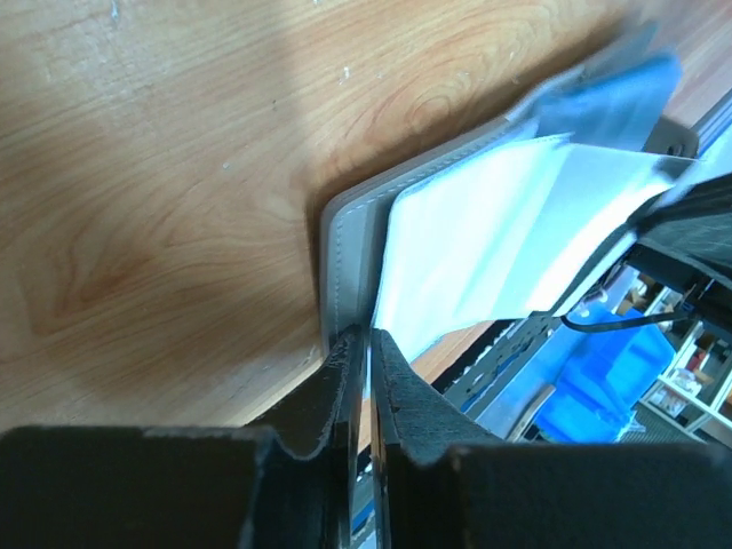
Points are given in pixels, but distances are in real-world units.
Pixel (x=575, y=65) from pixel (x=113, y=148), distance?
154 millimetres

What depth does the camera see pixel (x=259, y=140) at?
86 millimetres

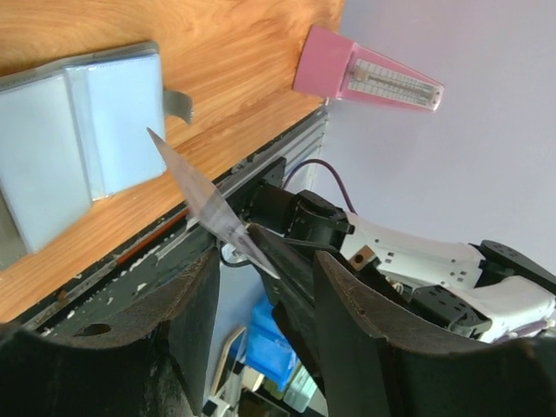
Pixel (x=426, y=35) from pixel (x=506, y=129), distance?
209 millimetres

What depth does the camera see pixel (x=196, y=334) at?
97 millimetres

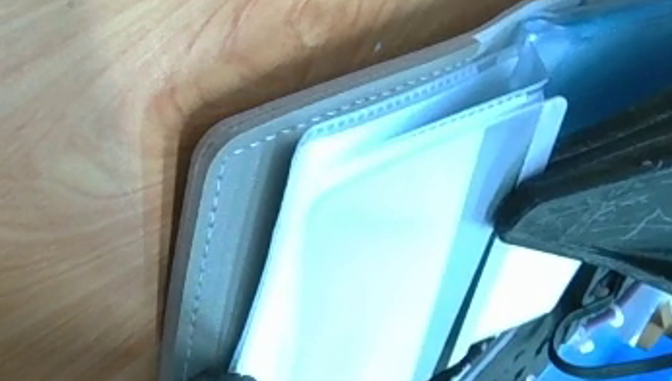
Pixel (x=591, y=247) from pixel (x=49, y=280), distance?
117 millimetres

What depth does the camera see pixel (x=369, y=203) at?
140 millimetres

